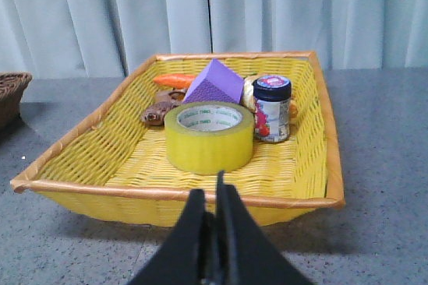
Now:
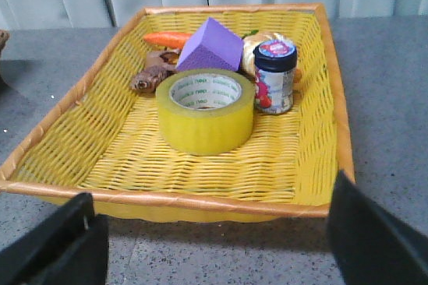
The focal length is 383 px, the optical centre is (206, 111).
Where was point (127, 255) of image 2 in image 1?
[134, 256]
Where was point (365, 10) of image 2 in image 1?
[355, 63]
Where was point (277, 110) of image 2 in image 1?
[275, 139]
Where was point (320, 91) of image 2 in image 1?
[312, 118]
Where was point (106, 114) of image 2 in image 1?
[118, 141]
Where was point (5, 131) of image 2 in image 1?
[23, 157]
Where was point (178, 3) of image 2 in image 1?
[185, 55]
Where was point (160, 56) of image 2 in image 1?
[169, 94]
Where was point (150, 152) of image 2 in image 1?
[158, 172]
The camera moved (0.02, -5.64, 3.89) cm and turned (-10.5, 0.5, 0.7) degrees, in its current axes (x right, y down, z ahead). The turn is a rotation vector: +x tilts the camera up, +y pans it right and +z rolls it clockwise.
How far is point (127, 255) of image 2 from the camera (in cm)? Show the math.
In image 1: (134, 256)
Lens distortion: small
Without the rotation = (134, 256) rotated by (10.5, -0.5, -0.7) degrees = (135, 181)
Shift in y = 181 − 255 = -74 px
Pixels from centre = 181 − 111 = 70 px
Depth = (focal length × move down − pixels from centre × move ahead) / shift = (383 × (-5.64) − 70 × 3.89) / (-74) = (-2160.12 − 272.3) / (-74) = -2432.42 / (-74) = 32.9 cm
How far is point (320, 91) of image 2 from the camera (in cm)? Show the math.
In image 1: (312, 118)
Lens distortion: small
Without the rotation = (312, 118) rotated by (10.5, -0.5, -0.7) degrees = (309, 46)
Shift in y = 46 − 91 = -45 px
Pixels from centre = 46 − 111 = -65 px
Depth = (focal length × move down − pixels from centre × move ahead) / shift = (383 × (-5.64) − (-65) × 3.89) / (-45) = (-2160.12 − (-252.85)) / (-45) = -1907.27 / (-45) = 42.4 cm
